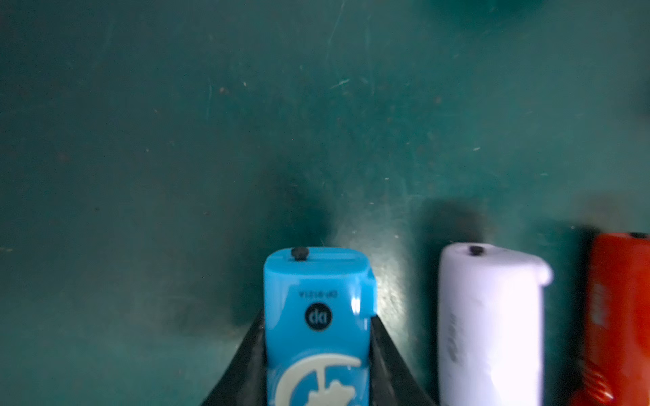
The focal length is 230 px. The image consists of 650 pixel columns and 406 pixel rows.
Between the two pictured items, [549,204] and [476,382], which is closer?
[476,382]

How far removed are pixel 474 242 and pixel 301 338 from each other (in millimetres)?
100

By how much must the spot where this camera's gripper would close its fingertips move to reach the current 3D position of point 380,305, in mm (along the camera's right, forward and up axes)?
(30, 19, -1)

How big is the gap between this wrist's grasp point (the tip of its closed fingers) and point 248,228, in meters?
0.050

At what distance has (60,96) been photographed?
0.089m

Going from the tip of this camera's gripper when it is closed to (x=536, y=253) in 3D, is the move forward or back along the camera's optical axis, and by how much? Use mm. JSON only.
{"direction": "forward", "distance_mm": 28}

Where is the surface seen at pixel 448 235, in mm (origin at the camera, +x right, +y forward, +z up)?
(64, 115, -19)

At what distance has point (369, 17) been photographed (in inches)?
3.96

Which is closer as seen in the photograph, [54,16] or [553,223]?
[54,16]

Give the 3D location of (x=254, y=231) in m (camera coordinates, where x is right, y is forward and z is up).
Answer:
(-0.030, 0.104, -0.015)

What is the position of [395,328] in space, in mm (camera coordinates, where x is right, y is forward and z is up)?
(38, 117, -64)

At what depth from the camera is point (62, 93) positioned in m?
0.089

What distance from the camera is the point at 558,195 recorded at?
4.75 inches

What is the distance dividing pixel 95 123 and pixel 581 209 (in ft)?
0.780

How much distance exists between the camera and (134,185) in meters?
0.096

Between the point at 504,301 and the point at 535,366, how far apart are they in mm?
31

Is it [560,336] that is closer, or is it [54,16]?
[54,16]

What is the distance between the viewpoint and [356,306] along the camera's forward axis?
0.071 metres

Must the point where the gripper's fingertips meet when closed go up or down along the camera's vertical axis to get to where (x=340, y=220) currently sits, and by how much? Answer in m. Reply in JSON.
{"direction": "up", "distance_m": 0.040}

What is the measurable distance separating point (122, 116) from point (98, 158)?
0.019 m

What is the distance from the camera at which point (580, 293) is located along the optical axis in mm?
129

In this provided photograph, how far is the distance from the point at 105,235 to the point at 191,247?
35 mm

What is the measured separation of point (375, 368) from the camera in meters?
0.075

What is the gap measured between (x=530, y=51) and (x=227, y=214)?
0.533ft

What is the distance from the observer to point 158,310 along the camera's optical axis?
0.333ft
